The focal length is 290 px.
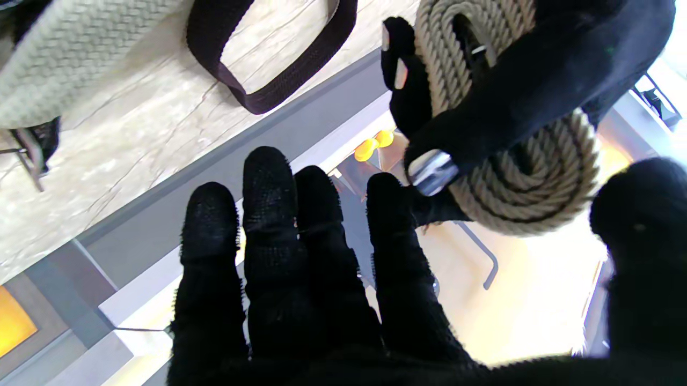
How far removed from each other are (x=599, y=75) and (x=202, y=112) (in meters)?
0.338

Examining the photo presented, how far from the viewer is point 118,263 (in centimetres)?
35.0

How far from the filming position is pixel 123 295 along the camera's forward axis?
0.339 m

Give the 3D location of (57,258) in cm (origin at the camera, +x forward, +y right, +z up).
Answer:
(33.6, -33.3, -7.6)

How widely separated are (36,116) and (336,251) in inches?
5.89

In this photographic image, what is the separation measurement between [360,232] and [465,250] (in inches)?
7.38

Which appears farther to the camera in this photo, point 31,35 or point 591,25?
point 31,35

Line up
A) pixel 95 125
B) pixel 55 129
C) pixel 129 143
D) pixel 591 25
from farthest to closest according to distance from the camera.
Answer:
pixel 129 143
pixel 95 125
pixel 55 129
pixel 591 25

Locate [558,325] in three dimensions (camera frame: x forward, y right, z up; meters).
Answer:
(0.492, 0.366, -0.224)

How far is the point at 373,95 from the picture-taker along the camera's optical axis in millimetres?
571

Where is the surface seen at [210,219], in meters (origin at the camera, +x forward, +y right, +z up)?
(0.099, -0.045, -0.009)

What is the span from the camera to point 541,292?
50.6 cm

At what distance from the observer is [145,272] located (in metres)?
0.354

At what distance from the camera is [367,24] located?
472 millimetres

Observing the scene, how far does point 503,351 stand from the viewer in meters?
0.446

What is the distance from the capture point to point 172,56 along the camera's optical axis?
0.221m

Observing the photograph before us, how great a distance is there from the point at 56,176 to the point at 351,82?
0.463 m

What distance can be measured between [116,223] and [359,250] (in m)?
0.321

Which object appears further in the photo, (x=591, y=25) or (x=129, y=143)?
(x=129, y=143)

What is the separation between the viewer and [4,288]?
312 mm

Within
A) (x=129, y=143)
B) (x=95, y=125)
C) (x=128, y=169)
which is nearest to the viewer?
(x=95, y=125)

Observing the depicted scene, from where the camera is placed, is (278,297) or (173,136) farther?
(173,136)

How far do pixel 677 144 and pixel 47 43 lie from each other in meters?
1.316
